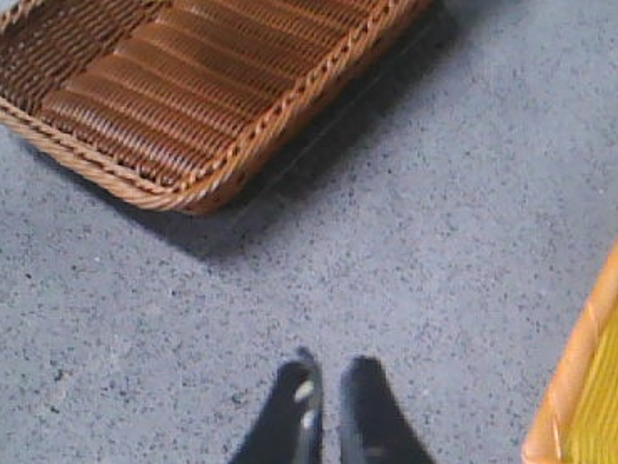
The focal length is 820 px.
(1) what is distance of pixel <308, 182> to the camera
Reply in plain English.
Solution: The camera sees pixel <308, 182> at a depth of 52.0 cm.
(2) I need to know: is pixel <161, 456> nearer the camera than the brown wicker basket at <217, 29> is? (Y/N)
Solution: Y
(3) I'm trying to figure out if pixel <102, 136> or pixel <445, 301> is closer to the camera. Which? Reply in plain English.
Solution: Of pixel <102, 136> and pixel <445, 301>, the camera is closer to pixel <445, 301>.
(4) Let me know the depth of pixel <498, 337>. Reply in plain English.
Solution: Pixel <498, 337> has a depth from the camera of 43.3 cm.
(5) Depth estimate for pixel <572, 169>, please. Reply in plain English.
Solution: The scene depth at pixel <572, 169> is 49.5 cm.
(6) What's the camera's distance to pixel <530, 132>? Reply in plain English.
Solution: The distance from the camera to pixel <530, 132> is 51.8 cm.
